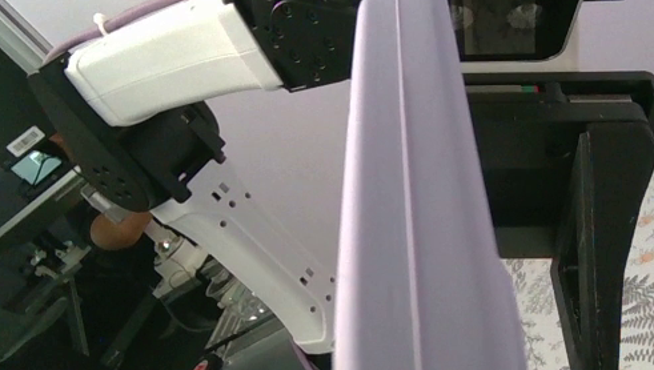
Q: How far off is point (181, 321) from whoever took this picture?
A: Looks like 64.3 in.
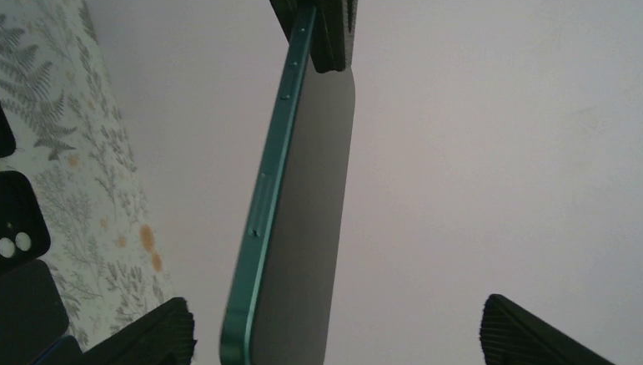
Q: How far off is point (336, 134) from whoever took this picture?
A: Looks like 6.4 in.
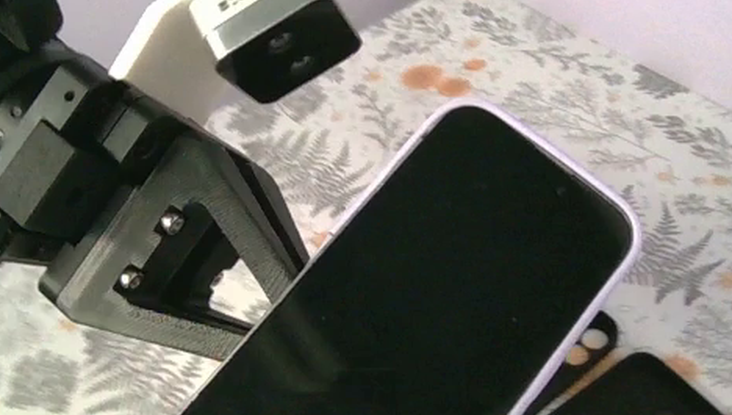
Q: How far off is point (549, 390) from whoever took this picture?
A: Looks like 16.4 in.
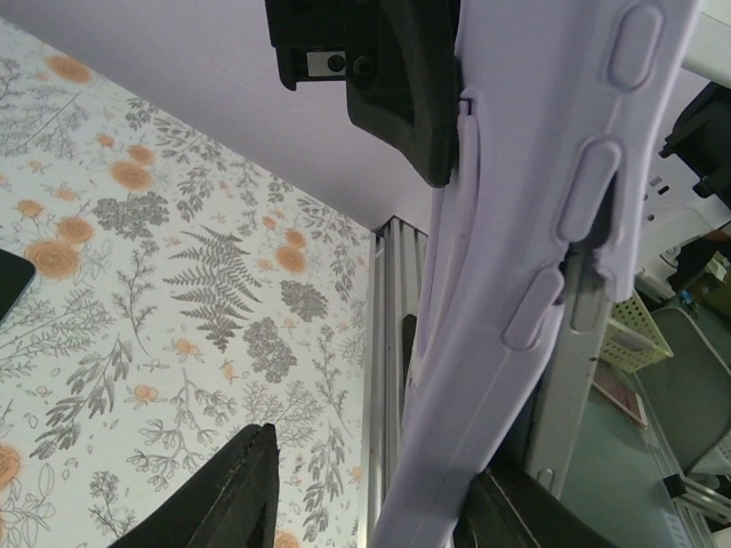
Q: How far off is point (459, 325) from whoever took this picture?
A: Looks like 2.6 in.
